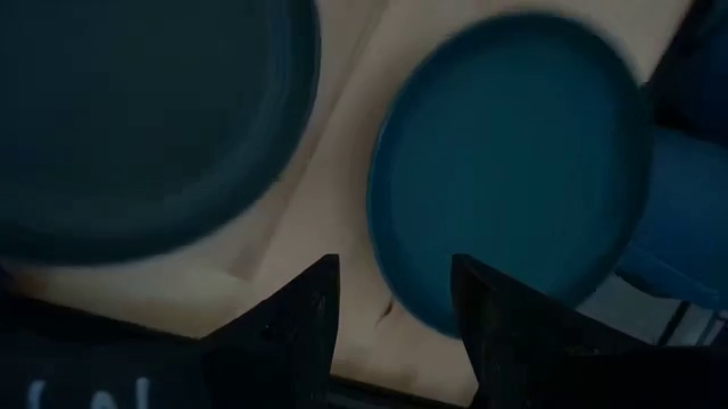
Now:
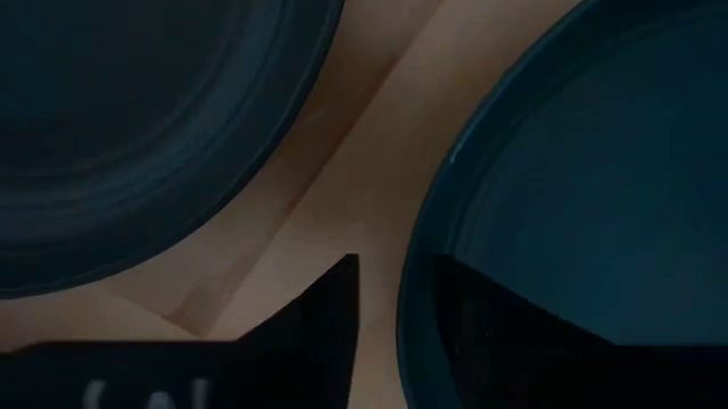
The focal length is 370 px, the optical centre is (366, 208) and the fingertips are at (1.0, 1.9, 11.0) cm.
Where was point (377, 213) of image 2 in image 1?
[340, 179]
